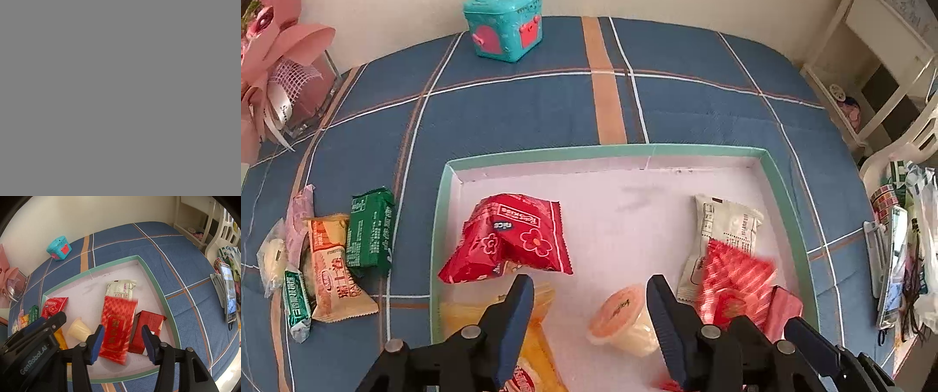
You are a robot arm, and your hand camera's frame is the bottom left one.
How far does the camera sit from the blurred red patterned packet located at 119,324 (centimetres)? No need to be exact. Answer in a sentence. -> It's about 15 cm away.
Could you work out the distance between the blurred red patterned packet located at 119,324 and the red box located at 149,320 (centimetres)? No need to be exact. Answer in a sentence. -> My estimate is 5 cm.
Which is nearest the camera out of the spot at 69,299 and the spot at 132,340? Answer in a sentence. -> The spot at 132,340 sits closer.
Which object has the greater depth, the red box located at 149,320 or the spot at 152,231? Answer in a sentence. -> The spot at 152,231, it's more distant.
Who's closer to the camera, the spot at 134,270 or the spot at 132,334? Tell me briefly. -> The spot at 132,334, I think.
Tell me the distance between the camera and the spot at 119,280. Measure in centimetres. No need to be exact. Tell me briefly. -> About 19 cm from the camera.
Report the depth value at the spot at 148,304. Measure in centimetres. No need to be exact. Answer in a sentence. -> I'd say 18 cm.
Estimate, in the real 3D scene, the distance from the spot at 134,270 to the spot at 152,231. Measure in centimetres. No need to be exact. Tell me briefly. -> About 24 cm, straight-line.
